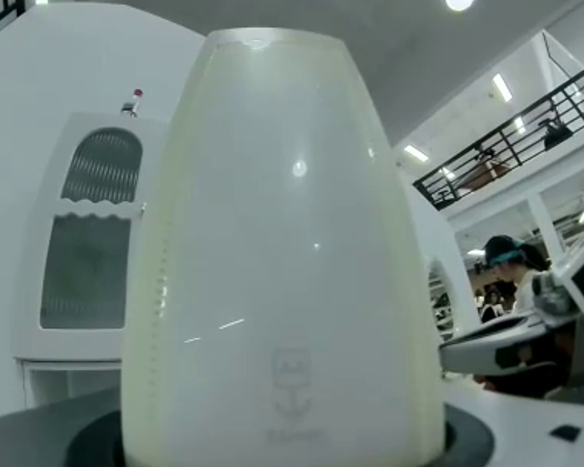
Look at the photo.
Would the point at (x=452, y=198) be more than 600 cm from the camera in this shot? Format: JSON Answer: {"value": false}
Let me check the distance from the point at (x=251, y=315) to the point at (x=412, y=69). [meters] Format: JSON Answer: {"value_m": 5.240}
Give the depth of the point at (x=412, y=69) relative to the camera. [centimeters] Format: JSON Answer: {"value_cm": 360.8}
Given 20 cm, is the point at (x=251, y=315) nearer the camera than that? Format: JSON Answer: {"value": true}
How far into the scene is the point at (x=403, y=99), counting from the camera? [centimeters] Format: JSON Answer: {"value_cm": 397.6}
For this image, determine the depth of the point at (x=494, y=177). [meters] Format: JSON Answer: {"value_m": 3.363}
